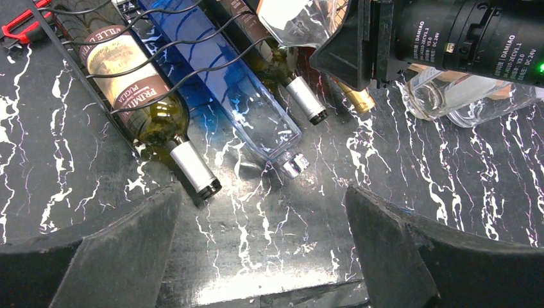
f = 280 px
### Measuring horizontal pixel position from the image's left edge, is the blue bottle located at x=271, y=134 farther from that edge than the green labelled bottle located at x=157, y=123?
Yes.

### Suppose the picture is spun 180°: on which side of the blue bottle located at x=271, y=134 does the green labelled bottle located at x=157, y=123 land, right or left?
Right.

